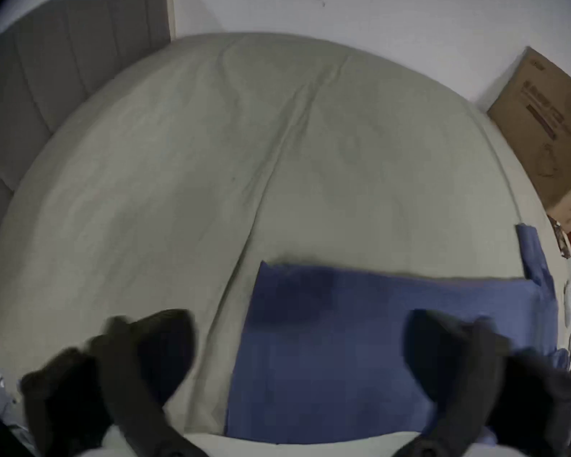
The distance from the camera to the surface at (x=305, y=330) is 14.4 cm.
When the surface at (x=303, y=212) and the surface at (x=378, y=166) are compared by camera distance, the farther is the surface at (x=378, y=166).
From the camera's viewpoint, the farther of the surface at (x=399, y=99) and the surface at (x=195, y=264) is the surface at (x=399, y=99).
